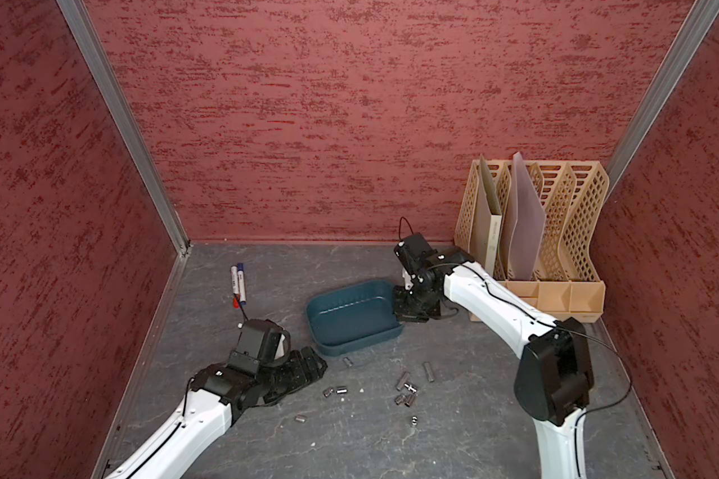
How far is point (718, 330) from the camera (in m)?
0.76
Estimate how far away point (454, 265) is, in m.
0.67
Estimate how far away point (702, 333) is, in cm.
80.2
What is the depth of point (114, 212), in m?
0.93
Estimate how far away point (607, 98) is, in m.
0.93
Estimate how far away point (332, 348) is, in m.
0.95
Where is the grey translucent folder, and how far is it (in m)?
(524, 234), 1.050 m
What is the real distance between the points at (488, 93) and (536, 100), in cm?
11.6
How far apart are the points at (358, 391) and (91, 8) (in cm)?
94.9
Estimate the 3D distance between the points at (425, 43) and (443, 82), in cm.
9.6
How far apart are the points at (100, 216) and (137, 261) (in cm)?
17.0
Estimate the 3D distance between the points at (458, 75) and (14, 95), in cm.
81.5
